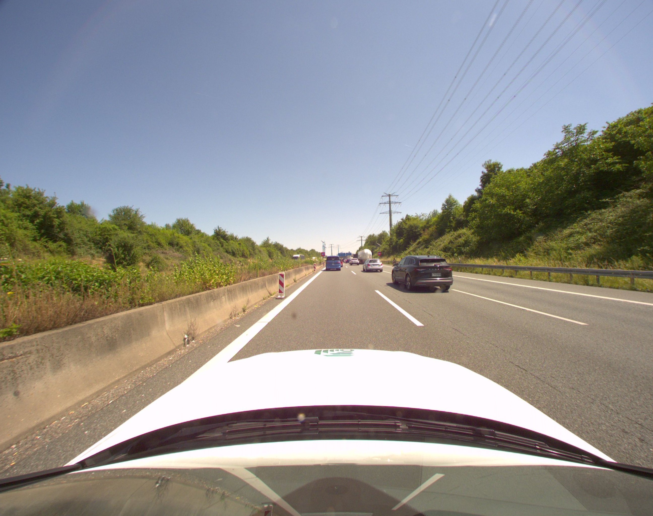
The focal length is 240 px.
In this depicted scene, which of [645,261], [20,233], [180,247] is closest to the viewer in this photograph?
[645,261]

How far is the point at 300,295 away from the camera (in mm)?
10131

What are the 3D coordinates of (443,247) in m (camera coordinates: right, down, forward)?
(17.36, -1.47, 37.85)

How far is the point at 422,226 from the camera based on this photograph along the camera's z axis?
63.2m

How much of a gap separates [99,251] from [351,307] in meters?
36.1

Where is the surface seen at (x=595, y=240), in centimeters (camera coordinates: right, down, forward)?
(1713, -102, 1583)

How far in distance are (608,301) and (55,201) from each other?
4085cm

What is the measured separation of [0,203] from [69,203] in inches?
574

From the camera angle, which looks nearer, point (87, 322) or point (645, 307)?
point (87, 322)

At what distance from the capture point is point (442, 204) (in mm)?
48947

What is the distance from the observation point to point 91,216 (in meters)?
35.6

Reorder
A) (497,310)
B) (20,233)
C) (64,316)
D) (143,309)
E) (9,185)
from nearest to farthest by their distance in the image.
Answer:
(64,316) < (143,309) < (497,310) < (20,233) < (9,185)

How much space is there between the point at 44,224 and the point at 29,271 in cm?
3144

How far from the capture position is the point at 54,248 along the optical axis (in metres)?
23.6

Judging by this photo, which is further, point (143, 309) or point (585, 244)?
point (585, 244)

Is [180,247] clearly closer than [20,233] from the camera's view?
No

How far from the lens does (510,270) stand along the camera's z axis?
1819 centimetres

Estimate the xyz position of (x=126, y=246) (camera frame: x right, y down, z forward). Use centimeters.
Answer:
(-2375, -111, 2838)

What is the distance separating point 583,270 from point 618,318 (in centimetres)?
941

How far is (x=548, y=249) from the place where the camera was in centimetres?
1887

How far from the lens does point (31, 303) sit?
285 centimetres

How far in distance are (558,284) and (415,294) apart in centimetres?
815

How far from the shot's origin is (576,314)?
6.11m
